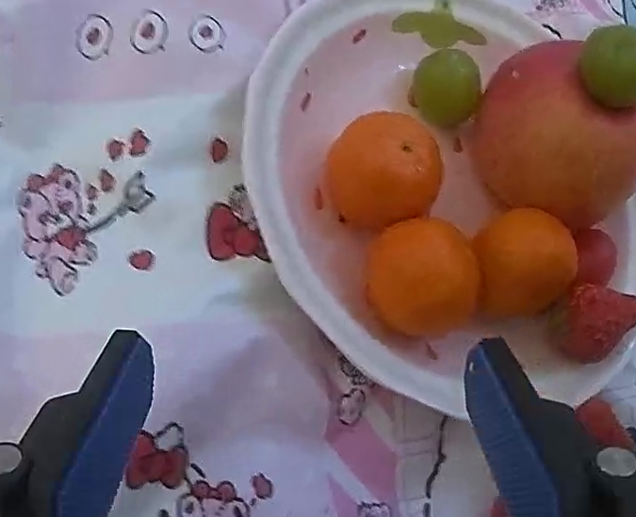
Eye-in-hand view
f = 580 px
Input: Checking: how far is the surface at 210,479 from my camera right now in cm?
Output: 17.3 cm
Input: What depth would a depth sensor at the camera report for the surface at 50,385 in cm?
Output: 15.7 cm
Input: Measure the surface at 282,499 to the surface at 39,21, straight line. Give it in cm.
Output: 19.4 cm
